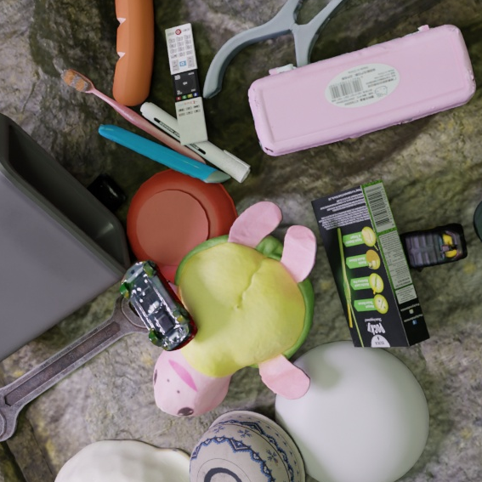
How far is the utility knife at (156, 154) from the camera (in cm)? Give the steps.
Edges: (99, 126), (226, 181)
Actual span parallel to the image plane: about 14.2 cm
Apparent span = sqrt((226 - 99)^2 + (181 - 126)^2) = 138 px
Focal length: about 780 px
Distance = focal length * actual span / apparent span = 780 * 14.2 / 138 = 80.3 cm
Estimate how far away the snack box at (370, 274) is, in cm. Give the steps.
Edges: (347, 190), (393, 347)
Actual span parallel to the image plane: about 15.2 cm
Apparent span = sqrt((393 - 347)^2 + (347 - 190)^2) = 164 px
Distance = focal length * actual span / apparent span = 780 * 15.2 / 164 = 72.3 cm
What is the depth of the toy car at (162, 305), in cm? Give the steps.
Edges: (128, 268), (183, 346)
Actual span parallel to the image plane: about 8.9 cm
Apparent span = sqrt((183 - 128)^2 + (346 - 268)^2) = 95 px
Distance = focal length * actual span / apparent span = 780 * 8.9 / 95 = 73.1 cm
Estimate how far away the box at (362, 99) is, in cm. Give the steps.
Edges: (253, 123), (469, 55)
Actual span parallel to the image plane: about 21.0 cm
Apparent span = sqrt((469 - 253)^2 + (123 - 55)^2) = 226 px
Distance = focal length * actual span / apparent span = 780 * 21.0 / 226 = 72.5 cm
